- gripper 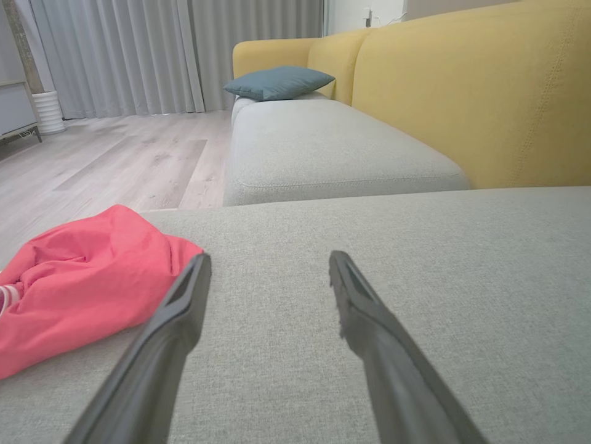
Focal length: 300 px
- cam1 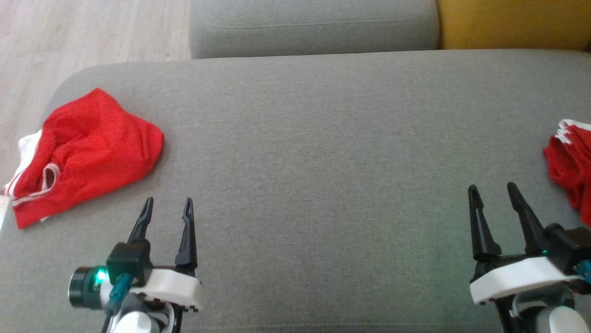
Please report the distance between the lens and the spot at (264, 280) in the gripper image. Approx. 301mm.
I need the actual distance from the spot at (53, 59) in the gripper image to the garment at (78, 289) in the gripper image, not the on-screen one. Approx. 4194mm.
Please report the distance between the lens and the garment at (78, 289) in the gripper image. Approx. 225mm.
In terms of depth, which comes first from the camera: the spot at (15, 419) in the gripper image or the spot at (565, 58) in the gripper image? The spot at (15, 419) in the gripper image.
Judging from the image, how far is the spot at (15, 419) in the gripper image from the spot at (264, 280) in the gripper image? Approx. 219mm.
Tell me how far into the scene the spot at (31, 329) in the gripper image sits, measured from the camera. Approx. 204mm.
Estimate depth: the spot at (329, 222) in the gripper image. Approx. 406mm.
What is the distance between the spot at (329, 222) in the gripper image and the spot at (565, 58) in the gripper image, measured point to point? Approx. 559mm.
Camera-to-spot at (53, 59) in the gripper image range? Approx. 3061mm.
